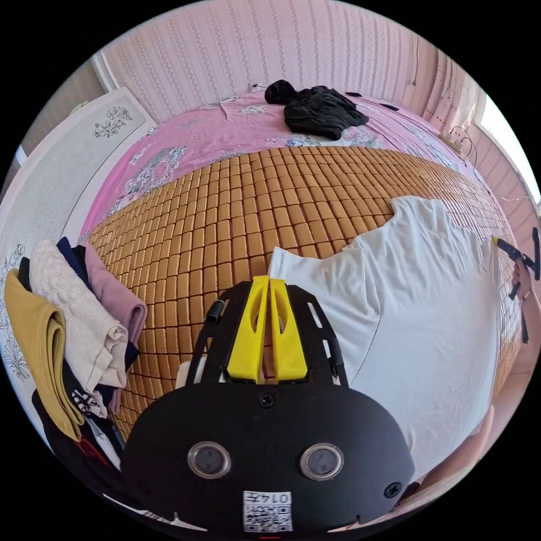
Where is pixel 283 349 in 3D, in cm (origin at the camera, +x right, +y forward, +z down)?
(0.5, 6.9, 3.4)

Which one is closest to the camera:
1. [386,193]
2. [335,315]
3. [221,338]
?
[221,338]

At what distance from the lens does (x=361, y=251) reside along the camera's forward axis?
192mm

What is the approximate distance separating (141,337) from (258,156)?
1.393 feet

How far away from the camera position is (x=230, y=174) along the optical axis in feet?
0.932

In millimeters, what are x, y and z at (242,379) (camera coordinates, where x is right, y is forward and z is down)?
(-13, 59, 44)

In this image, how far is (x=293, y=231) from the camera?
0.224 m

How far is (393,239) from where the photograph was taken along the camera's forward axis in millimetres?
202

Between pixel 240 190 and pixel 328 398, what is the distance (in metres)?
0.309

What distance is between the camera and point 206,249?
0.230m

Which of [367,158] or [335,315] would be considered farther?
[367,158]

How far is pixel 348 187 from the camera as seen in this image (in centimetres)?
24.8

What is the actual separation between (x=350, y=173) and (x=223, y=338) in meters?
0.357

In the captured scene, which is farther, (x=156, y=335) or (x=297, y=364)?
(x=156, y=335)

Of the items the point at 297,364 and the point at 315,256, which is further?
the point at 315,256

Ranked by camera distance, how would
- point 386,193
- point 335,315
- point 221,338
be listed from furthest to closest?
point 386,193, point 335,315, point 221,338

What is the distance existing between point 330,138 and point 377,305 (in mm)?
428

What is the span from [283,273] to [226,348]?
147 millimetres

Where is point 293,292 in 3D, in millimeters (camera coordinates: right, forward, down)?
(14, 102, 10)

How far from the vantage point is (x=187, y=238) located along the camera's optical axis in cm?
24.3

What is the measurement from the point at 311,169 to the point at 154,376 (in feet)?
1.512

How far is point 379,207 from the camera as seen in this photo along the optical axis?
8.94 inches

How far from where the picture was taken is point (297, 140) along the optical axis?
31.5cm
